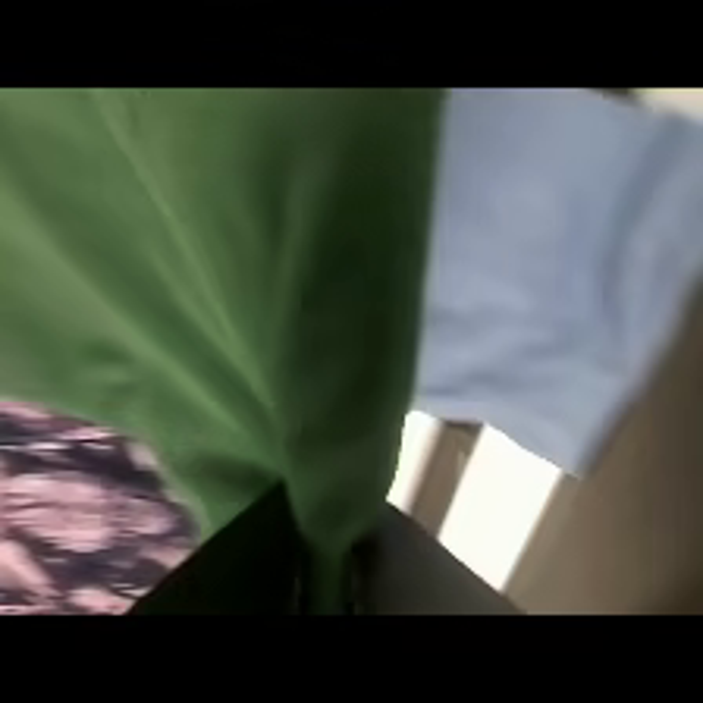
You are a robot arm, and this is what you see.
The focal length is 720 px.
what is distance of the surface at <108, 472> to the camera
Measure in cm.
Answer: It's 45.2 centimetres away.
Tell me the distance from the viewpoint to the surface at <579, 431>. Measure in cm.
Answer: It's roughly 38.2 centimetres from the lens.
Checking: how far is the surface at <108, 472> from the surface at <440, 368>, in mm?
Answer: I'd say 218 millimetres.
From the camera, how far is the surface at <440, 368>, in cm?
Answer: Around 37.5 centimetres.
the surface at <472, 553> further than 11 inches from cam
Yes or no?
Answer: Yes.
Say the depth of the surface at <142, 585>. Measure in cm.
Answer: Close to 49.5 centimetres.
